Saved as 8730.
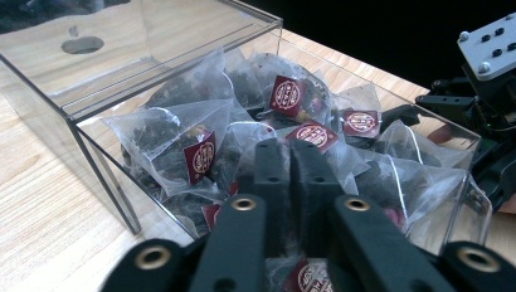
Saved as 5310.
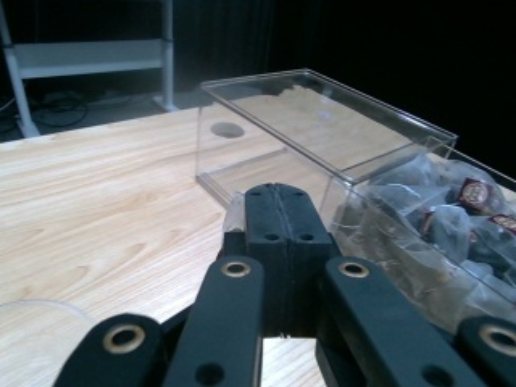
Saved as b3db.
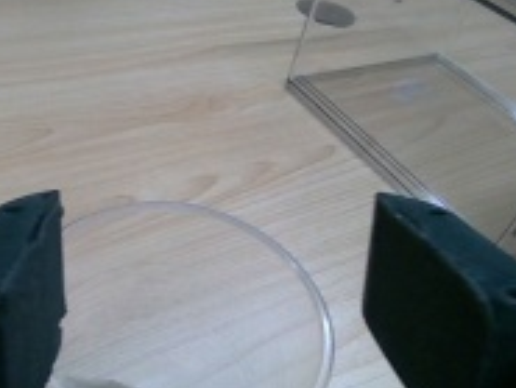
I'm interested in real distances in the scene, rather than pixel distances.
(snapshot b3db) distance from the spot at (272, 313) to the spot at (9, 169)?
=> approximately 17.8 centimetres
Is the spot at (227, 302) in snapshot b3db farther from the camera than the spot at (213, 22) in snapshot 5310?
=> no
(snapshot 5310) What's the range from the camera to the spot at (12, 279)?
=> approximately 25.0 centimetres
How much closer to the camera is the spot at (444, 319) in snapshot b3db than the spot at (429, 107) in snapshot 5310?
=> 91.5 centimetres
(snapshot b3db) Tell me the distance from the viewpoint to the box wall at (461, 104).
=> approximately 30.7 centimetres
